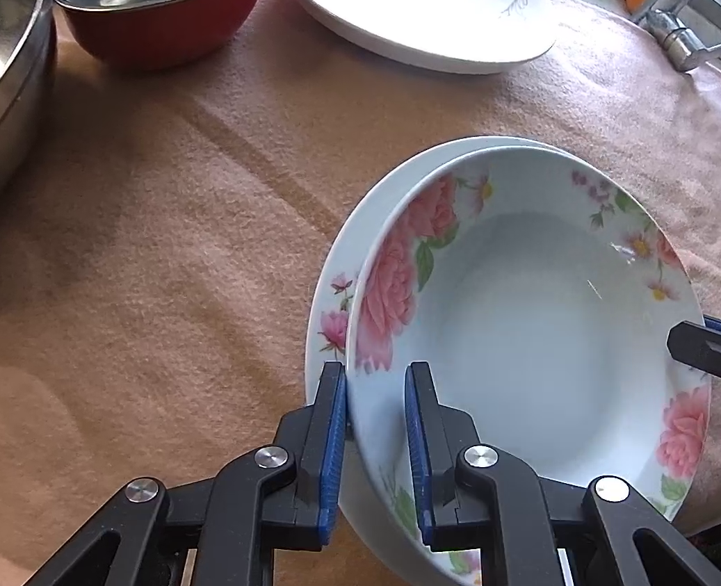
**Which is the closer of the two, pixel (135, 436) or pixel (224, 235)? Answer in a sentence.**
For pixel (135, 436) versus pixel (224, 235), closer to the camera is pixel (135, 436).

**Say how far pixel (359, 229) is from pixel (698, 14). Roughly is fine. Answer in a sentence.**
Pixel (698, 14) lies at a distance from pixel (359, 229) of about 68 cm.

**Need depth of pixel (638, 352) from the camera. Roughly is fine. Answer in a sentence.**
The estimated depth of pixel (638, 352) from the camera is 17 cm.

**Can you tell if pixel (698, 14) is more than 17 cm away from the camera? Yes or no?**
Yes

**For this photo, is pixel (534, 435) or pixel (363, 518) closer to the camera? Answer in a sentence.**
Comparing how far pixel (534, 435) and pixel (363, 518) are from the camera, the nearer is pixel (363, 518).

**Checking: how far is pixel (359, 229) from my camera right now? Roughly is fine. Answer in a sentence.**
The estimated depth of pixel (359, 229) from the camera is 15 cm.

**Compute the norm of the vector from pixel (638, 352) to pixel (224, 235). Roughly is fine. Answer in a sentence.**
From pixel (638, 352) to pixel (224, 235) it is 20 cm.

